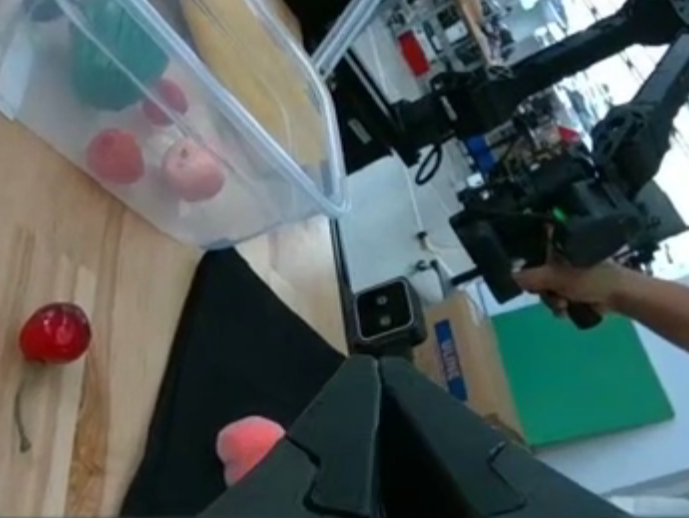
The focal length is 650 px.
distance camera point <198, 321>
Tell me briefly.

Its depth is about 12.2 in.

Please report the distance between the lens and point <206, 473>. Tell me briefly.

I'd estimate 10.6 in.

In terms of distance from the camera, does point <316, 391> exceed point <80, 473>? Yes or no?

yes

From the camera, how far is point <490, 361>? Tell me briefly.

120.3 in from the camera.

How far does the camera sit from point <58, 343>? Tell me briefly.

It's about 8.5 in away.

Tell me the distance between the camera and point <114, 135>. Tell me briefly.

Its depth is about 10.6 in.

Tell me how far it is between point <490, 361> and point <58, 343>. Tell me briefly.

Roughly 117.3 in.

how far away is point <316, 391> from point <114, 135>
Tell me briefly.

7.3 in

